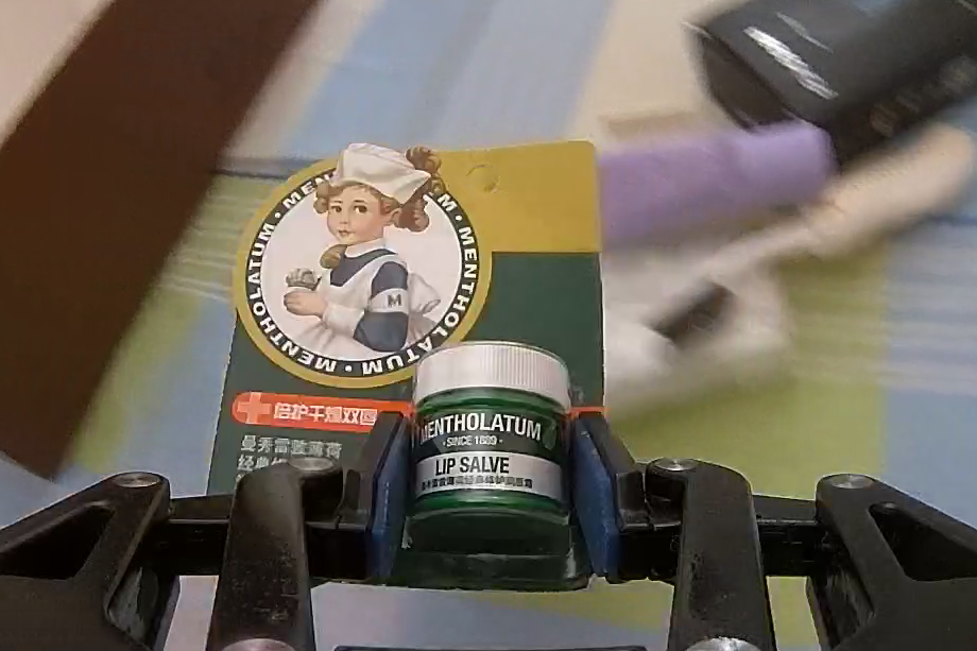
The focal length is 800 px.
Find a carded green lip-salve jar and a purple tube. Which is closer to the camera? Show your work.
Carded green lip-salve jar: at (489, 446), depth ~ 10.9 cm
Purple tube: at (706, 178), depth ~ 27.2 cm
Depths: 10.9 < 27.2
Closer: carded green lip-salve jar
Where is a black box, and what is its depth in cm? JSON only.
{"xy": [860, 49], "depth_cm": 29.4}
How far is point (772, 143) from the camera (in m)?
0.266
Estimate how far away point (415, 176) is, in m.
0.155
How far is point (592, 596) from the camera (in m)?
0.239
